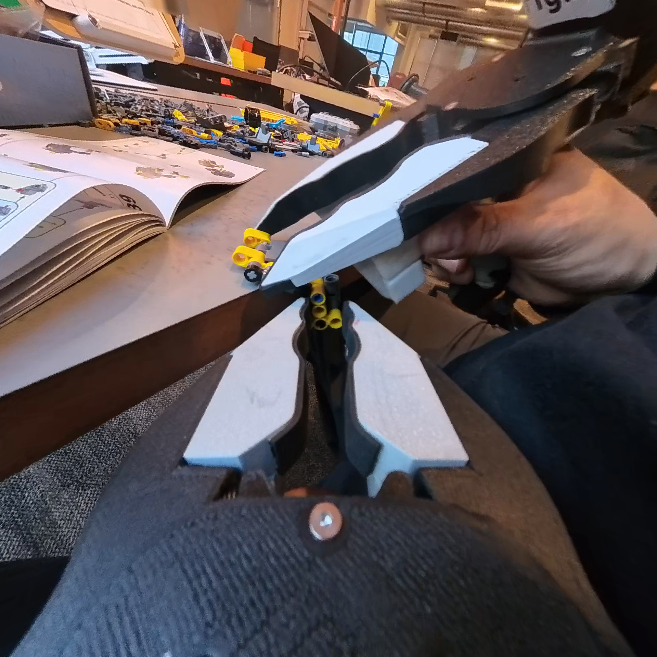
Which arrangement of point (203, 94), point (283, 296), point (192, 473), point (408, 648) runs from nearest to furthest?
1. point (408, 648)
2. point (192, 473)
3. point (283, 296)
4. point (203, 94)

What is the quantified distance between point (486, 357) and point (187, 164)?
0.282m

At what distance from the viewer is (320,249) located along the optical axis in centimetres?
11.1

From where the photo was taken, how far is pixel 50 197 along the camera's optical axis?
0.313ft

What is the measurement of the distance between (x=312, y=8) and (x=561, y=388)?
7.014 meters

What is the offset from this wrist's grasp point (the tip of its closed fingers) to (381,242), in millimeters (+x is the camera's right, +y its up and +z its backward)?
(21, 19, 45)

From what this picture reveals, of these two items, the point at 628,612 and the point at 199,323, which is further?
the point at 199,323

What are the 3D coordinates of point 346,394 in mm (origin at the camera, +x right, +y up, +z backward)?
(5, -20, -82)

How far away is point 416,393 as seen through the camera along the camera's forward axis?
0.081 m

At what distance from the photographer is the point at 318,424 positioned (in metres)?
0.838

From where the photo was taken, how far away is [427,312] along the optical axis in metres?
0.332

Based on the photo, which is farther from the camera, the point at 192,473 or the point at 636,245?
the point at 636,245

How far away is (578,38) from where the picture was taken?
0.108 metres

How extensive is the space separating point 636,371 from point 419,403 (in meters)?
0.068

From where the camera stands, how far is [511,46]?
170.41 inches

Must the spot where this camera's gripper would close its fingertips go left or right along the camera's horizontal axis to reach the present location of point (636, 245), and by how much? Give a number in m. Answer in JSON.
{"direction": "right", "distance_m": 0.140}

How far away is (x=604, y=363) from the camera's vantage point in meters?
0.092

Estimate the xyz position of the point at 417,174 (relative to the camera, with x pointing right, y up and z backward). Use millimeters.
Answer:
(34, 59, -105)

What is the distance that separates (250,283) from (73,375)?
0.074 m

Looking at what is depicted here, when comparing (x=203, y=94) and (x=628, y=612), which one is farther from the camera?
(x=203, y=94)

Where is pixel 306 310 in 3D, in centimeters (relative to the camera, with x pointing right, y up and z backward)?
(-1.0, 0.8, -12.5)

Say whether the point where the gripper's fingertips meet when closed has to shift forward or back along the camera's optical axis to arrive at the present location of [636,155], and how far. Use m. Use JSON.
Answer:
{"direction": "forward", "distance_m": 0.683}

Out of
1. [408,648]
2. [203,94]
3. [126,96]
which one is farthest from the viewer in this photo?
[203,94]

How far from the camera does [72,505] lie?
58.9cm

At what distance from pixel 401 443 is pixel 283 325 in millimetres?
63

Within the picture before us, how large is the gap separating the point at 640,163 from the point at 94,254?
1.334m

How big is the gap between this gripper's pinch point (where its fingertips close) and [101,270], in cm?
10.3
